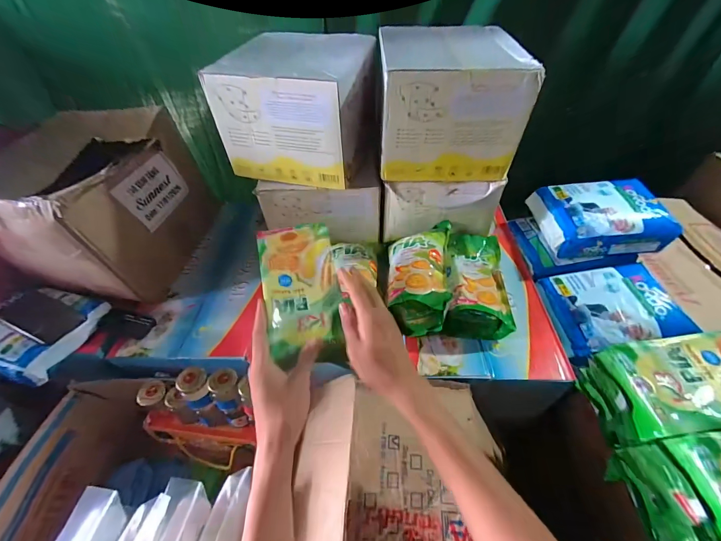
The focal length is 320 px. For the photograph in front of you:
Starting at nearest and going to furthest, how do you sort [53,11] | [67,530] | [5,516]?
[67,530], [5,516], [53,11]

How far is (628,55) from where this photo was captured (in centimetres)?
84.2

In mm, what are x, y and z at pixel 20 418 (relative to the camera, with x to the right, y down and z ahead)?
(-743, 323, 694)

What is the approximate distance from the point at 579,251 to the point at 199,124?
3.209 feet

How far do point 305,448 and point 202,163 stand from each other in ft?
2.77

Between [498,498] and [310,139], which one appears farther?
[310,139]

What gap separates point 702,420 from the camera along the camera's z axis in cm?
35.0

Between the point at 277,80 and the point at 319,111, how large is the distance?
0.08 meters

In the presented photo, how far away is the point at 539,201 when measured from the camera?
0.72 metres

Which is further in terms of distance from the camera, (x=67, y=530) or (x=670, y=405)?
(x=67, y=530)

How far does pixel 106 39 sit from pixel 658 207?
125.5 cm

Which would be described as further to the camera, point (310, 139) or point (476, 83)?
point (310, 139)

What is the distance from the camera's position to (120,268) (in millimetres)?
620

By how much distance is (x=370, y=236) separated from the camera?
0.81 m

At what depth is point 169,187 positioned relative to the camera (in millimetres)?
697

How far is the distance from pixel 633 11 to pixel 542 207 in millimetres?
565

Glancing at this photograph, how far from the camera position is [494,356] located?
57.2 cm

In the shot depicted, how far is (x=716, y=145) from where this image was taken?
39.52 inches

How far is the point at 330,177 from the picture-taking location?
59.7 centimetres

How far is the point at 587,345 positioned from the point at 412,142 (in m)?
0.48

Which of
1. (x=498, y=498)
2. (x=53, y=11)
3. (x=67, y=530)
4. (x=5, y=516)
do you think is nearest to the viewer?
(x=498, y=498)

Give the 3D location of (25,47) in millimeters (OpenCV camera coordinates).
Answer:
(-780, -518, 738)

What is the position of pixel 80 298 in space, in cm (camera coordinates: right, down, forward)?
(-58.1, 5.7, 65.8)
